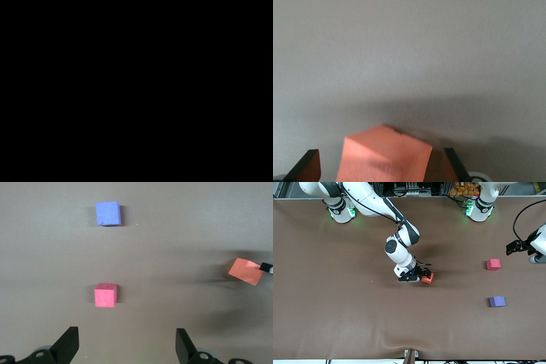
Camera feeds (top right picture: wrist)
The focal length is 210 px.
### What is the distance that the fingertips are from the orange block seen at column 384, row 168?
approx. 1.2 cm

